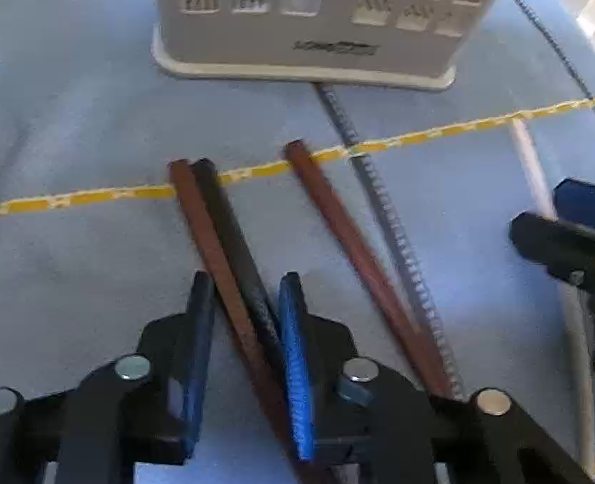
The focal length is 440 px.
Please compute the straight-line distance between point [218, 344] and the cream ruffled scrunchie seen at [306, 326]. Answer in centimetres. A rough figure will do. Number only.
No cream ruffled scrunchie in view

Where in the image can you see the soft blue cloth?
[15, 119]

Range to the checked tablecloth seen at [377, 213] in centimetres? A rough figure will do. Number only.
Checked tablecloth not found

